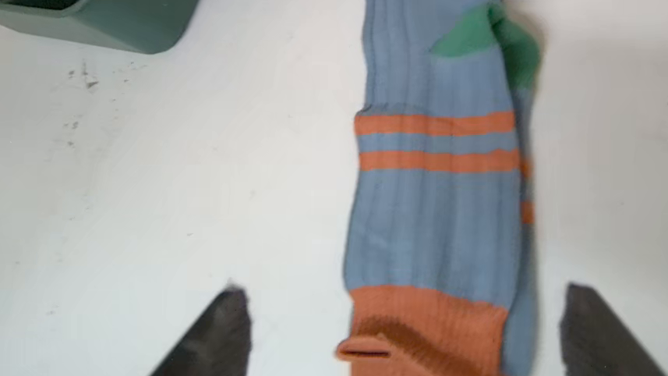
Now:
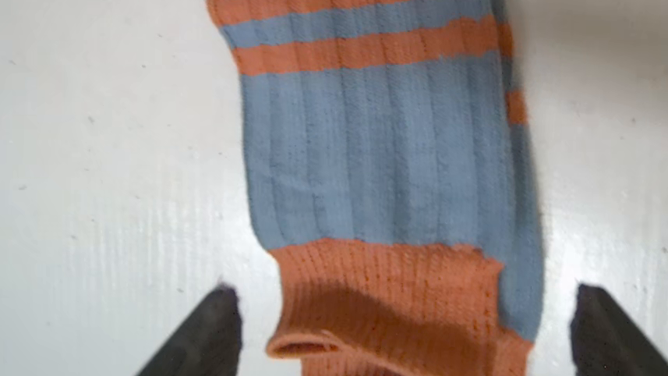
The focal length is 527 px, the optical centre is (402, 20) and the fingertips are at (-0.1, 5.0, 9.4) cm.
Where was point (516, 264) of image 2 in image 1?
[515, 320]
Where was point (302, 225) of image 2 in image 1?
[377, 272]
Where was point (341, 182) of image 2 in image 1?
[409, 244]
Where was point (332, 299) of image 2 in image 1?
[386, 327]
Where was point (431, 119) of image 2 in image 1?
[473, 210]
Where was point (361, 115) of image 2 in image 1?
[429, 201]
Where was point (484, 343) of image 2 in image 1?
[486, 373]
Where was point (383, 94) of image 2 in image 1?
[445, 190]
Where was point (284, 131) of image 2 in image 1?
[379, 206]
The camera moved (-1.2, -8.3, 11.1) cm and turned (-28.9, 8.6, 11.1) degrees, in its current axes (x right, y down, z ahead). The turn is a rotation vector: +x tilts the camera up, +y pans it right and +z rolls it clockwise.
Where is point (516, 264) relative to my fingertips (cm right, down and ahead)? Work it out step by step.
Same point in image 1: (515, 320)
Lens distortion: small
Without the rotation = (515, 320) rotated by (28.9, -8.6, -11.1) degrees = (448, 10)
Shift in y = 10 - 264 = -254 px
Pixels from centre = 10 - 20 = -10 px
Depth = (focal length × move down - pixels from centre × move ahead) / shift = (527 × (-8.3) - (-10) × 11.1) / (-254) = (-4374.1 - (-111)) / (-254) = -4263.1 / (-254) = 16.8 cm
Right of the camera ≈ 3.6 cm
Down from the camera ≈ 7.3 cm
From the fingertips = (right, down, depth) - fingertips = (3.6, 7.3, 16.8) - (-0.1, 5.0, 9.4) = (3.7, 2.3, 7.4) cm
Is that point where the fingertips would close? no
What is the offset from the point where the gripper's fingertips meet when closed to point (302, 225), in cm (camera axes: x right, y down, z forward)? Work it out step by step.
Same point in image 1: (377, 272)
Lens distortion: small
Without the rotation = (377, 272) rotated by (28.9, -8.6, -11.1) degrees = (322, -1)
Shift in y = -1 - 225 = -226 px
Pixels from centre = -1 - 20 = -21 px
Depth = (focal length × move down - pixels from centre × move ahead) / shift = (527 × (-8.3) - (-21) × 11.1) / (-226) = (-4374.1 - (-233.1)) / (-226) = -4141 / (-226) = 18.3 cm
Right of the camera ≈ -3.5 cm
Down from the camera ≈ 6.7 cm
From the fingertips = (right, down, depth) - fingertips = (-3.5, 6.7, 18.3) - (-0.1, 5.0, 9.4) = (-3.4, 1.7, 8.9) cm
Is that point where the fingertips would close? no
